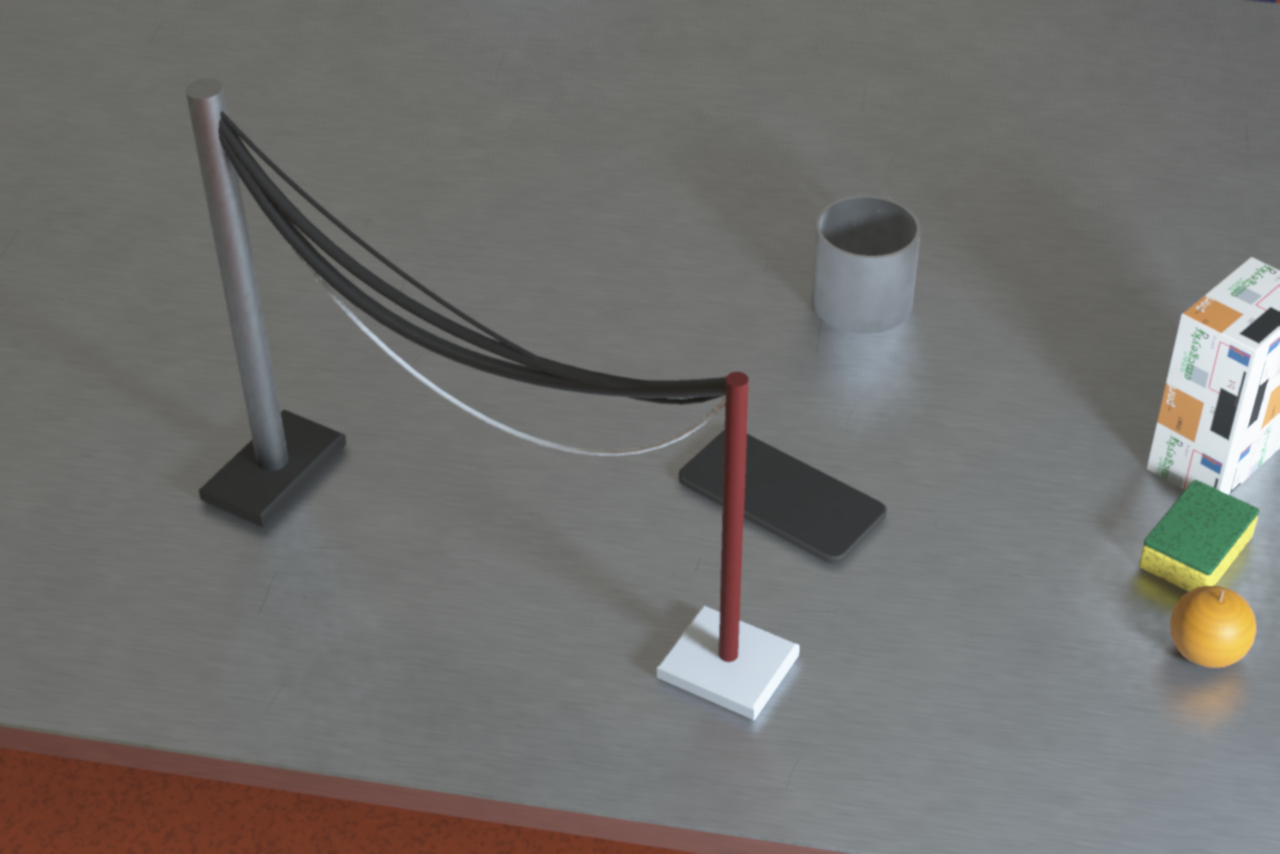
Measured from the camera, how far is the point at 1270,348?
1.505 metres

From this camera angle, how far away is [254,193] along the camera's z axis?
55.79 inches

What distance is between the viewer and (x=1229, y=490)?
160.1 cm

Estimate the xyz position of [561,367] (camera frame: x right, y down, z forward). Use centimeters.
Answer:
(-5.4, -4.1, 136.4)

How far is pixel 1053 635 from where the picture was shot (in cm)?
149.8

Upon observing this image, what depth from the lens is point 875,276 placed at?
1718 millimetres

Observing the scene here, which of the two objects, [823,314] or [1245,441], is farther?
[823,314]

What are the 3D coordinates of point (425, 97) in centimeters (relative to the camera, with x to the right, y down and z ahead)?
(-22.1, -33.9, 204.6)

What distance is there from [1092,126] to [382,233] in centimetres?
71.8

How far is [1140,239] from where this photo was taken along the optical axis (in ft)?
6.097

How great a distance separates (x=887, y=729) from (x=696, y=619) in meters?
0.166

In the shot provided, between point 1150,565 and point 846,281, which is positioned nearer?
point 1150,565

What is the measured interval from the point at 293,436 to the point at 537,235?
350mm

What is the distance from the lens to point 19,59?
2.107 metres

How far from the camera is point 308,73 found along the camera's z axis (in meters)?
2.082

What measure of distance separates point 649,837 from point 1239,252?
84.2 centimetres

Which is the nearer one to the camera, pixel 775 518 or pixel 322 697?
pixel 322 697
